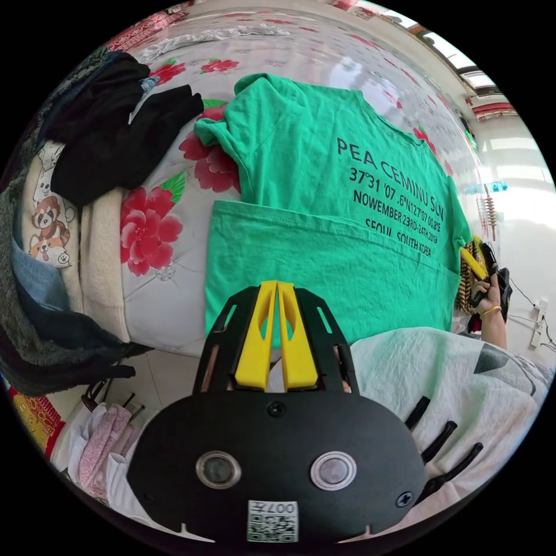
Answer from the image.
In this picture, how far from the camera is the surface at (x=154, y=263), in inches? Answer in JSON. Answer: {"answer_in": 7.3}
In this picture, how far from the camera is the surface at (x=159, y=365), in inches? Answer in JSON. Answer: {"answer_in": 39.2}
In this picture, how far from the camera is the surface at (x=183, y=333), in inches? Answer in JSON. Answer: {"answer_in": 8.2}
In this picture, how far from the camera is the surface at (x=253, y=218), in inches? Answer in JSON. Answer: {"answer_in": 7.2}
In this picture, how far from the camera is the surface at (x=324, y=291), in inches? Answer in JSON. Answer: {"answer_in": 9.0}
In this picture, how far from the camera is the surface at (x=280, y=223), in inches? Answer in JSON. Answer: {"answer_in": 7.6}
